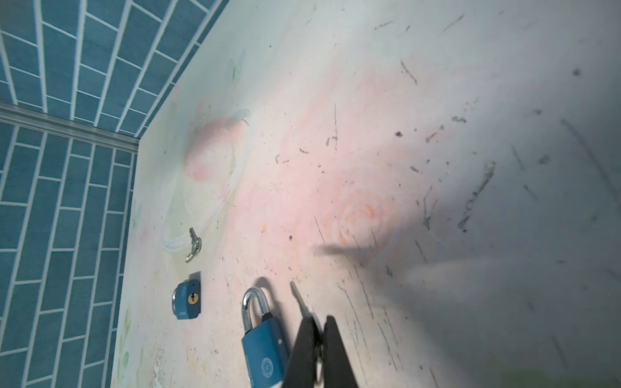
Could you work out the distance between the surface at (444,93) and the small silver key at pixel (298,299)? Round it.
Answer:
5 inches.
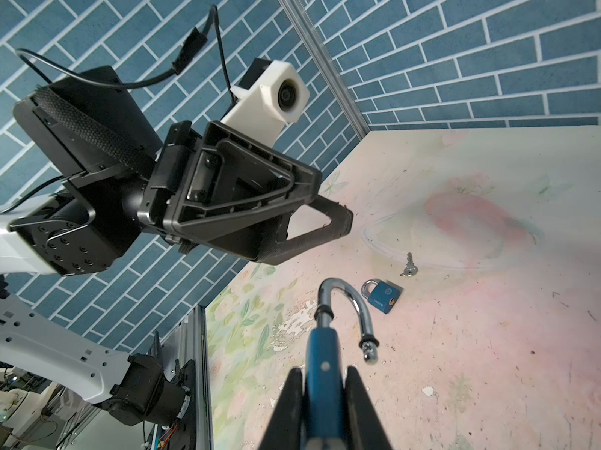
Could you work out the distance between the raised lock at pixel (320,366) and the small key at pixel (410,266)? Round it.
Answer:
13 inches.
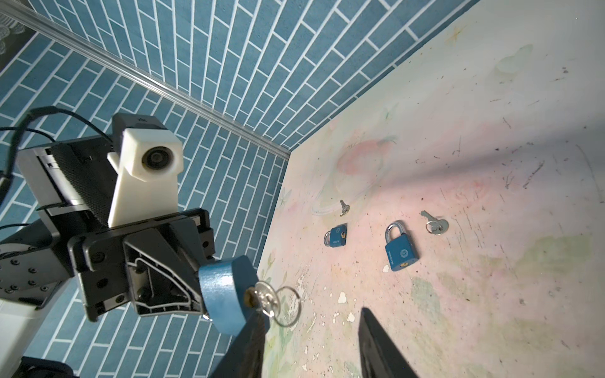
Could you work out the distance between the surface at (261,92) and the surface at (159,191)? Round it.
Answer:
23 inches.
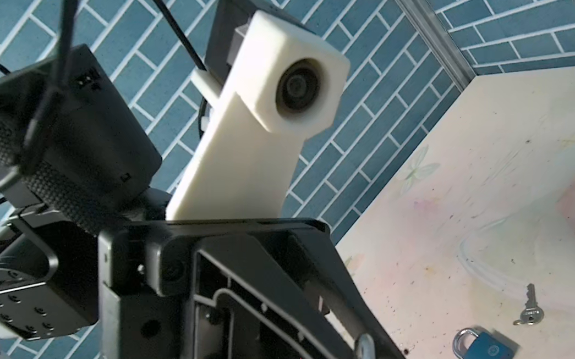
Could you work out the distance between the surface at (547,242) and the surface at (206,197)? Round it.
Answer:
14 inches.
